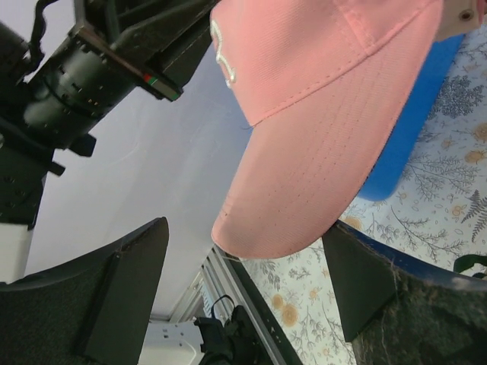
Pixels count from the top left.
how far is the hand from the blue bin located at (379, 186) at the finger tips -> 37.7 centimetres
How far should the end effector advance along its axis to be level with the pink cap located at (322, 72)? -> 4.2 centimetres
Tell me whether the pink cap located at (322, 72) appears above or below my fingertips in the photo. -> above
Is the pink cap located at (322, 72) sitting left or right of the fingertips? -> right
